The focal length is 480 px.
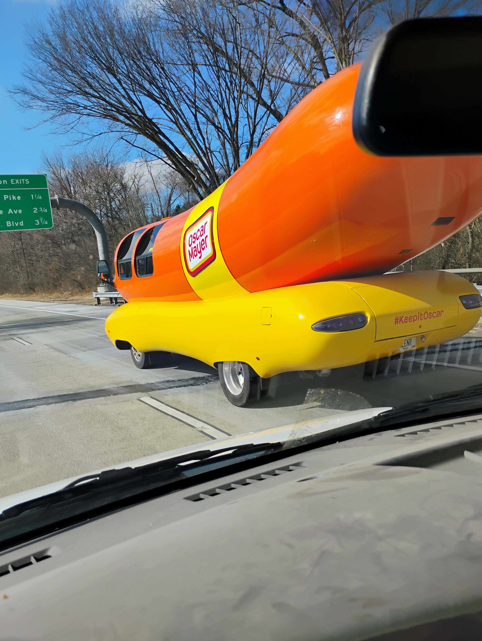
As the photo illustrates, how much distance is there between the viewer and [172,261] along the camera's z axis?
19.6 ft

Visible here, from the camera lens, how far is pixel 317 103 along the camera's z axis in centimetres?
375

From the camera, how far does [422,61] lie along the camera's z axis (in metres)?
1.37

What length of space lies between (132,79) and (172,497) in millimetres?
15880

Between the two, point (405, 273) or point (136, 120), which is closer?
point (405, 273)

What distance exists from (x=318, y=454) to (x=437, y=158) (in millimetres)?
2416

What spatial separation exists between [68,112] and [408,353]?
48.6 ft

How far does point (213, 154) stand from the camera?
17.0 meters

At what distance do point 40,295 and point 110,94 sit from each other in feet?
103

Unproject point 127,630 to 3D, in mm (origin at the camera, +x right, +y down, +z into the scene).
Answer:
(-284, 773, 1204)

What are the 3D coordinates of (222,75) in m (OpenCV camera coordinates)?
(-0.57, -7.44, 14.82)

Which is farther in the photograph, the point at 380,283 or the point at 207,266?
the point at 207,266

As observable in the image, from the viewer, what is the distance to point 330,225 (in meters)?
4.11

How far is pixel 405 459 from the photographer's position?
2176 millimetres

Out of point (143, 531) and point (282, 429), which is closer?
point (143, 531)

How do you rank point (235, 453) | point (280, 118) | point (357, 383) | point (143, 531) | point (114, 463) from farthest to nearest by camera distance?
point (280, 118), point (357, 383), point (114, 463), point (235, 453), point (143, 531)

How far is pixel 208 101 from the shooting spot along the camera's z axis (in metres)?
15.4

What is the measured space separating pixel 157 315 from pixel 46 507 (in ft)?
14.5

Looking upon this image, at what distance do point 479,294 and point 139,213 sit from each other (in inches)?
1260

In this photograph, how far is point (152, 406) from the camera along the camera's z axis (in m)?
5.19

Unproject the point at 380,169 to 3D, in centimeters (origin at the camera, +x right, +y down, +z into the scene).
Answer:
(105, -113, 364)

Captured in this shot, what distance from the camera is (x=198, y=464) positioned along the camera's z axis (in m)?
2.32

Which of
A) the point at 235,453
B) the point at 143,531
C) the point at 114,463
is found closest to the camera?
the point at 143,531
